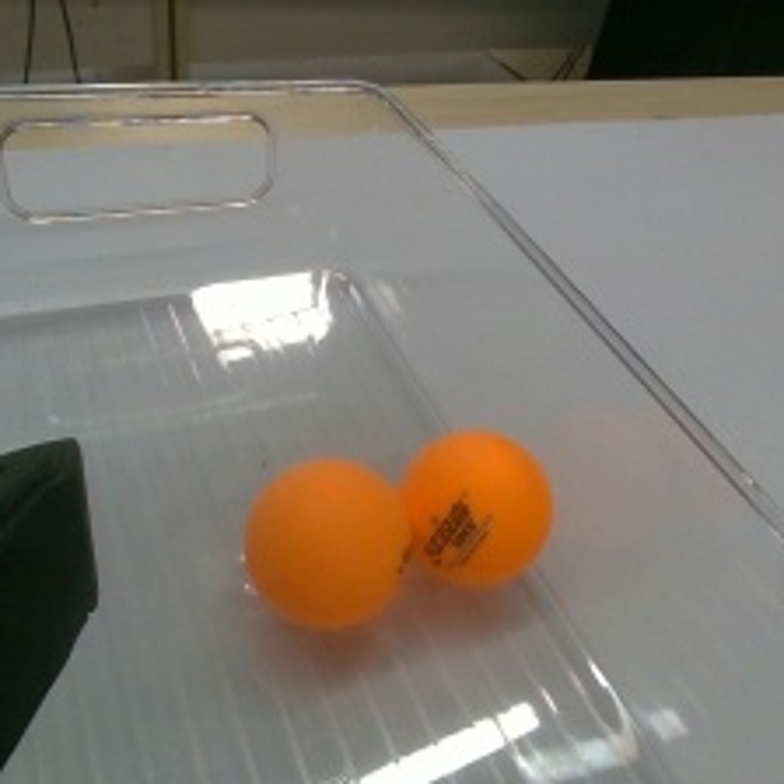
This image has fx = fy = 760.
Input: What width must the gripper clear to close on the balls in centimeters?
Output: 3.8
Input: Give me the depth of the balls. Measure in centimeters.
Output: 17.8
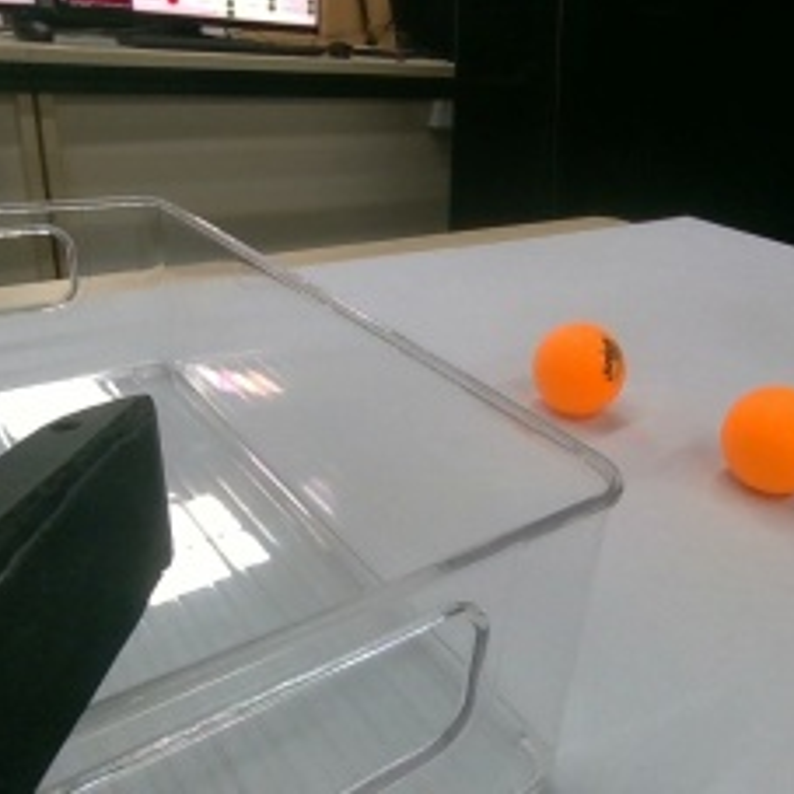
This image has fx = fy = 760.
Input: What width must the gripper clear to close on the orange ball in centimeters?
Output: 3.8
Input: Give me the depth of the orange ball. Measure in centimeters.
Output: 31.5
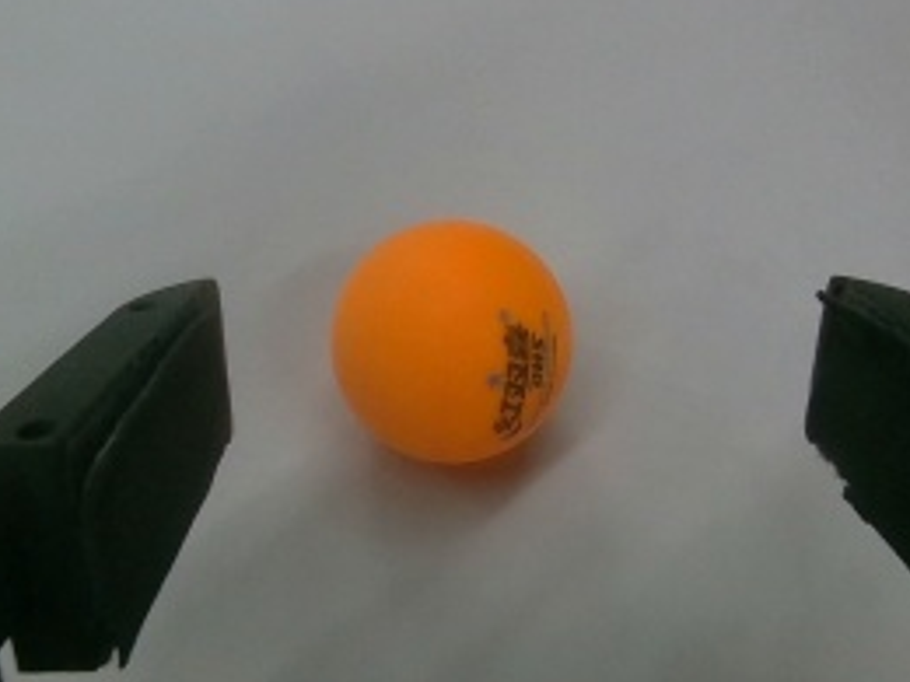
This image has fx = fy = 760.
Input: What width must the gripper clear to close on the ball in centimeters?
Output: 3.7
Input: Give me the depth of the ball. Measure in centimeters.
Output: 11.0
